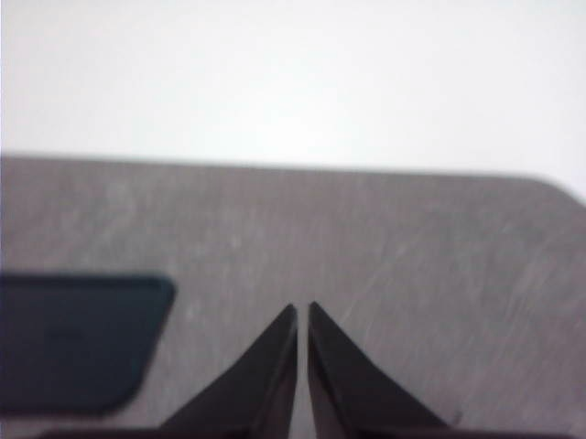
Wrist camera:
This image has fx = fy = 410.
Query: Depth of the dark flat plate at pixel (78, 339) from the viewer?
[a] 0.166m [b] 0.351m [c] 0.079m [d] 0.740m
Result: b
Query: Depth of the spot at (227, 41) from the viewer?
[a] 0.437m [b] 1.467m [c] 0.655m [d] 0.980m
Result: c
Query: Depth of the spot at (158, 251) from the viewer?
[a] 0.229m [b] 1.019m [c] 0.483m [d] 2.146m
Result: c
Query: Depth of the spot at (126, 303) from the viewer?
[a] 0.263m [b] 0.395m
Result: b
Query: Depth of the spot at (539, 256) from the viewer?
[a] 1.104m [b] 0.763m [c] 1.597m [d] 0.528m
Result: d
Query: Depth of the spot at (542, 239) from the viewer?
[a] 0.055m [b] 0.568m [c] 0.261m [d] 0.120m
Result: b
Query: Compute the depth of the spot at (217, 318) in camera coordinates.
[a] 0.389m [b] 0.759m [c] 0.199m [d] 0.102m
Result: a
